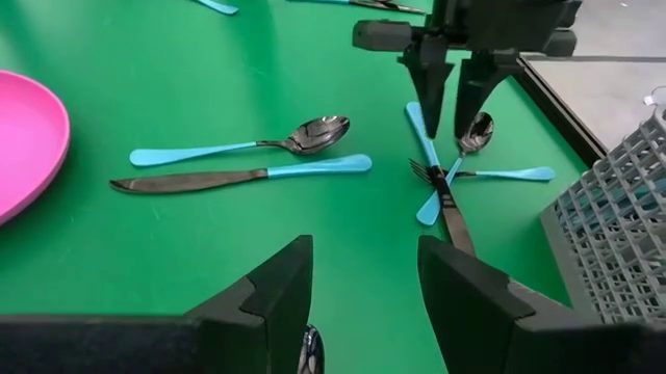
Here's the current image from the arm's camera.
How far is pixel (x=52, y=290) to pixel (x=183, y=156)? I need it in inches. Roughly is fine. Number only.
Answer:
5
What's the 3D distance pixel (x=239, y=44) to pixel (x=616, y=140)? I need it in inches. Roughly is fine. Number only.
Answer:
90
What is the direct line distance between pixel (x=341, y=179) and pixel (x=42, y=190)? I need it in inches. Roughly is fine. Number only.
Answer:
9
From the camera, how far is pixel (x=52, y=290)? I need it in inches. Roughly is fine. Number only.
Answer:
9
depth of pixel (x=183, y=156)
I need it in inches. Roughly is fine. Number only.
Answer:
12
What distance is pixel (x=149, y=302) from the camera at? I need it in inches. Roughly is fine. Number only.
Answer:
9
